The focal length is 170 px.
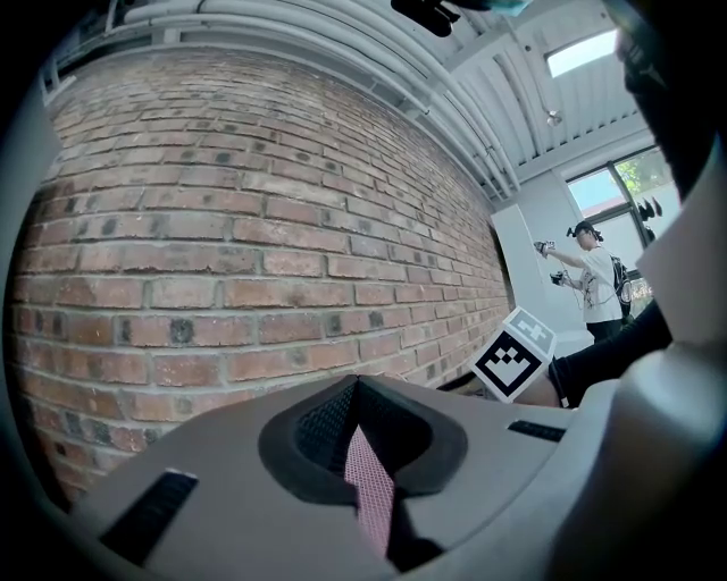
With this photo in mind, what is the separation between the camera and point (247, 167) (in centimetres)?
27.7

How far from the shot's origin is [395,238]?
1.592 feet

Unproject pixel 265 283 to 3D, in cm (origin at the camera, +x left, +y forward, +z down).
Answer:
(16.4, 26.8, -1.3)

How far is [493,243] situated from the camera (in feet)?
4.298

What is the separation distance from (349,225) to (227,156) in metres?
0.323

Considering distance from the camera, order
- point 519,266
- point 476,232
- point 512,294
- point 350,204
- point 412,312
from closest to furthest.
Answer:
point 350,204 < point 412,312 < point 476,232 < point 519,266 < point 512,294

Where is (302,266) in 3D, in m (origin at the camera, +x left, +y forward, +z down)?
(0.112, 0.312, -0.047)

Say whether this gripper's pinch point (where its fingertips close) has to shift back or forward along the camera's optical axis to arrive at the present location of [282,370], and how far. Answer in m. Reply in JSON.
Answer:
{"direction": "forward", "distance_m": 0.144}

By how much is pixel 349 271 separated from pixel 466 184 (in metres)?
1.635

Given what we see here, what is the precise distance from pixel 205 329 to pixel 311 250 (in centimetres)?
23.4

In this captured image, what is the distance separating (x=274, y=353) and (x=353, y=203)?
39.1cm

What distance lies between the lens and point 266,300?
0.264 m

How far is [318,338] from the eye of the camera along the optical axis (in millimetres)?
301

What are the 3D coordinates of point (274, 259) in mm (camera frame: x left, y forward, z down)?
(157, 284, -56)

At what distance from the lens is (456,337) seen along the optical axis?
0.575 m

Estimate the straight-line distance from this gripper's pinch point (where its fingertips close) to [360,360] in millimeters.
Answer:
248

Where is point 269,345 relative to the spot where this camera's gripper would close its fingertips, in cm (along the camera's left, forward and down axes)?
(15.9, 14.3, 3.6)

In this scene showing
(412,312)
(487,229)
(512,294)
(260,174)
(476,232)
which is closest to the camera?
(260,174)

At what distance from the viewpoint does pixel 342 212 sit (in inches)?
15.51

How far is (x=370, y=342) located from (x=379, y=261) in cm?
20.0

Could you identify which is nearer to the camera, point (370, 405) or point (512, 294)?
point (370, 405)

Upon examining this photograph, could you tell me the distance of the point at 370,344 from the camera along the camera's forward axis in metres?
0.363

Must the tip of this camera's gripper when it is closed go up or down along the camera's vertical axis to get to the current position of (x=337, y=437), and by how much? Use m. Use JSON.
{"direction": "down", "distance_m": 0.028}

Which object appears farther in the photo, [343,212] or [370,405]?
[343,212]

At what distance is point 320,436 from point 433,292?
0.540m

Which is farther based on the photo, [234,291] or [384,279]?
[384,279]

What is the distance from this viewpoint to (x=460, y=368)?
0.560m
